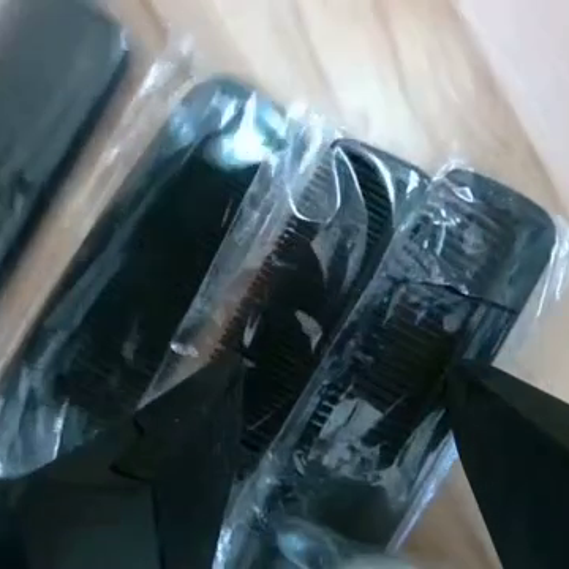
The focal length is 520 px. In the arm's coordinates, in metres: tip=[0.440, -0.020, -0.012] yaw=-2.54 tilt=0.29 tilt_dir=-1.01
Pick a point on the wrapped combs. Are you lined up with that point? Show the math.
Wrapped combs: at (425, 342)
Going straight down, the gripper lands at: (348, 374)
Offset right in the picture ≈ 0.015 m
Offset up in the picture ≈ 0.008 m
Picture right, in the arm's axes = (cos(yaw), sin(yaw)) = (cos(-2.54), sin(-2.54)) = (-0.824, -0.566)
Picture up, in the arm's axes = (-sin(yaw), cos(yaw)) = (0.566, -0.824)
Move = offset right * picture right + offset up * picture up = 0.015 * (-0.824, -0.566) + 0.008 * (0.566, -0.824) = (-0.008, -0.015) m
New position = tip + move = (0.440, -0.020) + (-0.008, -0.015) = (0.432, -0.035) m
Length of the move = sqrt((-0.008)^2 + (-0.015)^2) = 0.017 m
Lined up (within 0.02 m)? 0.017 < 0.02, so yes
